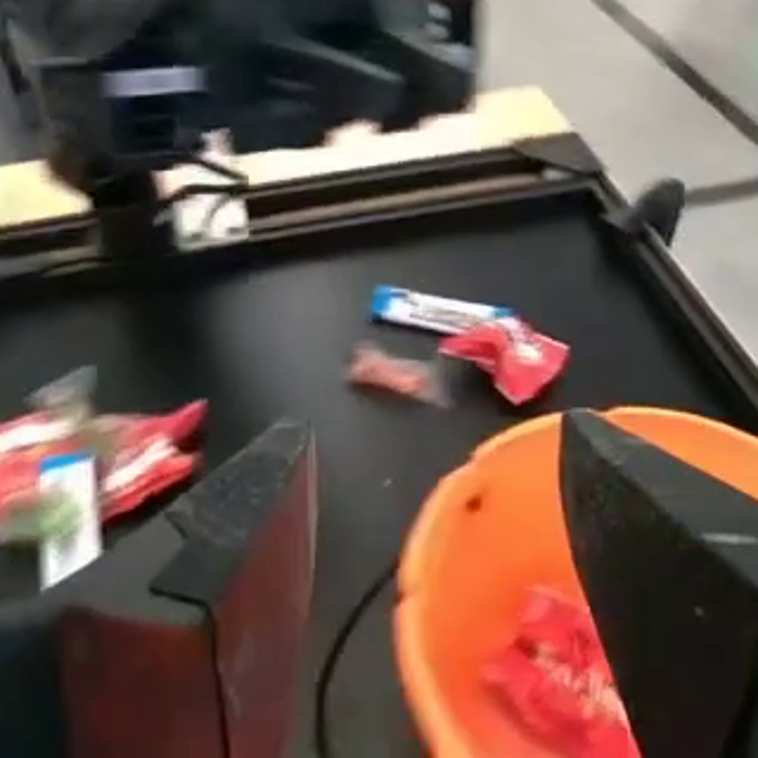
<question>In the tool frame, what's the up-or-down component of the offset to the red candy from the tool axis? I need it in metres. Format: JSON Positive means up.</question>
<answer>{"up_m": -0.203}</answer>
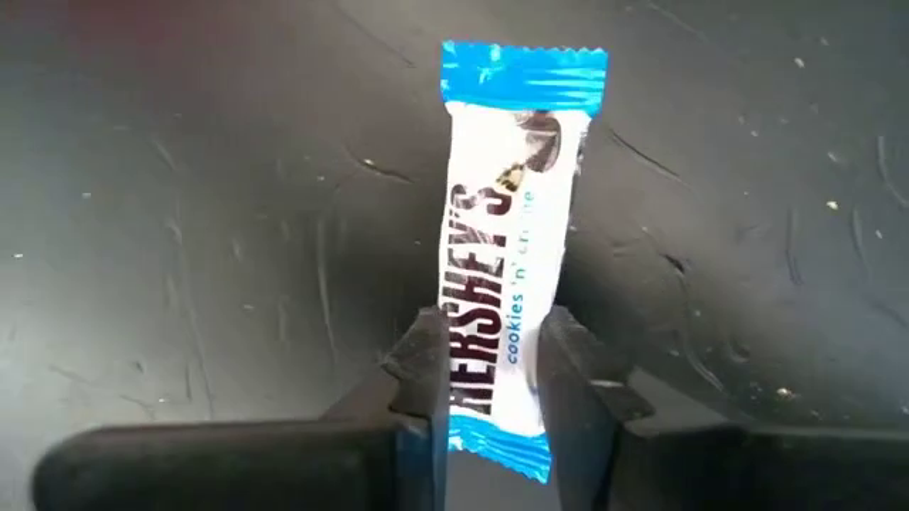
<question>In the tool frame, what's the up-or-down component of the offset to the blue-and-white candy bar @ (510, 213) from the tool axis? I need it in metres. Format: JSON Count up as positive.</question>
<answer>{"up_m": 0.030}</answer>
